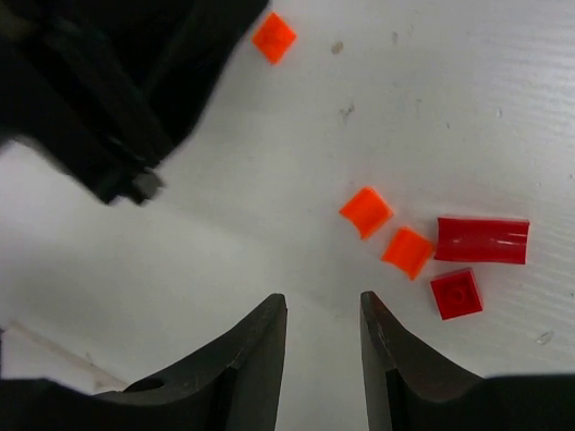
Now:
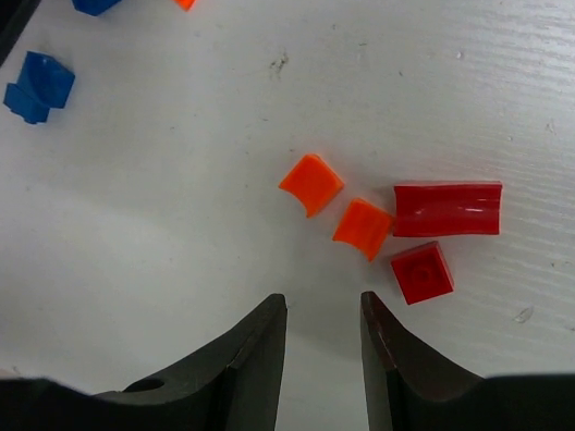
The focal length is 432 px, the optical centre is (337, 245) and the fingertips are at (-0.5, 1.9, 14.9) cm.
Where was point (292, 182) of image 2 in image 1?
[349, 209]
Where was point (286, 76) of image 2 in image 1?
[352, 122]
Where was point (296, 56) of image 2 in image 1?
[361, 106]
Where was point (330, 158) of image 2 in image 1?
[383, 191]
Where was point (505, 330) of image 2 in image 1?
[527, 350]
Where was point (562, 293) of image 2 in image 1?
out of view
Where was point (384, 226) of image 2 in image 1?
[425, 251]
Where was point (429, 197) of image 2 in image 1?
[466, 229]
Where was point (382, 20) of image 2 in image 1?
[435, 82]
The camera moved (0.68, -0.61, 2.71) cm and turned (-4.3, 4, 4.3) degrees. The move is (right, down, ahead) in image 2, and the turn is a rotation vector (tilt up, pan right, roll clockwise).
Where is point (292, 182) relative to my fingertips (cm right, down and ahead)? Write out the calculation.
In image 1: (349, 209)
Lens distortion: small
Corrected for the turn = (349, 209) rotated by (4.3, -4, -4.3) degrees = (315, 176)
Disparity in x = 315 - 292 = 23 px
Pixels from centre = 315 - 337 = -22 px
Depth = (focal length * move right - pixels from centre * move ahead) / disparity = (432 * 0.68 - (-22) * 2.71) / 23 = (293.76 - (-59.62)) / 23 = 353.38 / 23 = 15.4 cm
Right of the camera = (x - centre x) * depth / focal length = (292 - 337) * 15.4 / 432 = -1.6 cm
Down from the camera = (y - centre y) * depth / focal length = (182 - 245) * 15.4 / 432 = -2.2 cm
From the fingertips = (right, down, depth) - fingertips = (-1.6, -2.2, 15.4) - (-0.5, 1.9, 14.9) = (-1.1, -4.1, 0.5) cm
If I closed now, would that point be between the fingertips? no
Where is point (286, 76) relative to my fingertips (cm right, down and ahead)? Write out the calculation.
In image 1: (352, 122)
Lens distortion: small
Corrected for the turn = (352, 122) rotated by (4.3, -4, -4.3) degrees = (311, 86)
Disparity in x = 311 - 286 = 25 px
Pixels from centre = 311 - 337 = -26 px
Depth = (focal length * move right - pixels from centre * move ahead) / disparity = (432 * 0.68 - (-26) * 2.71) / 25 = (293.76 - (-70.46)) / 25 = 364.22 / 25 = 14.6 cm
Right of the camera = (x - centre x) * depth / focal length = (286 - 337) * 14.6 / 432 = -1.7 cm
Down from the camera = (y - centre y) * depth / focal length = (76 - 245) * 14.6 / 432 = -5.7 cm
From the fingertips = (right, down, depth) - fingertips = (-1.7, -5.7, 14.6) - (-0.5, 1.9, 14.9) = (-1.2, -7.6, -0.3) cm
If I closed now, would that point be between the fingertips? no
